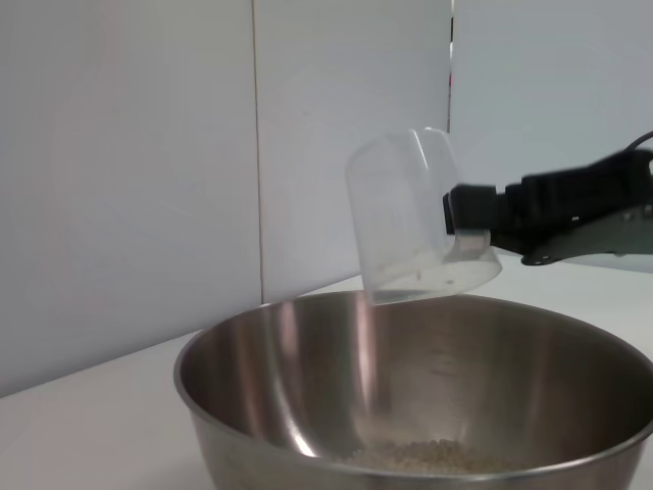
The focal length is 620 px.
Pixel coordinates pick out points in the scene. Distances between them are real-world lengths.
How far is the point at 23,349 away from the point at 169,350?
120 millimetres

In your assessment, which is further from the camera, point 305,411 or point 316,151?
point 316,151

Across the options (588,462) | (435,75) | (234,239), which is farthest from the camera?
(435,75)

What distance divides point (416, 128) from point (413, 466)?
585 mm

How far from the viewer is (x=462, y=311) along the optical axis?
394mm

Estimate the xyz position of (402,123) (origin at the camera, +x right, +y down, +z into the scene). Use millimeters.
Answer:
(111, -167, 834)

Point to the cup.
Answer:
(413, 218)

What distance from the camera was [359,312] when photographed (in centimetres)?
40.3

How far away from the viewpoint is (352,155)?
2.489 ft

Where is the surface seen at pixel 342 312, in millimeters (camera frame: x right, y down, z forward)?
(15, 42, 400)

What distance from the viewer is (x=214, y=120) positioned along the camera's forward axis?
58.9 centimetres

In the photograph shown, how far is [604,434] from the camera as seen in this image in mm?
303

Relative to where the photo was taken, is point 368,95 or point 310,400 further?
point 368,95

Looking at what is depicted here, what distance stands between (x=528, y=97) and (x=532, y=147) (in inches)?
2.65

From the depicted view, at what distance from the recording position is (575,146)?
0.82m

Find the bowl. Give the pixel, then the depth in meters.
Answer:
[266, 409], 0.356 meters

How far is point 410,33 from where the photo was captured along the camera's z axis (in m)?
0.82

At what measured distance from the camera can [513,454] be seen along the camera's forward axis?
13.93 inches

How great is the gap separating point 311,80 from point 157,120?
209 millimetres
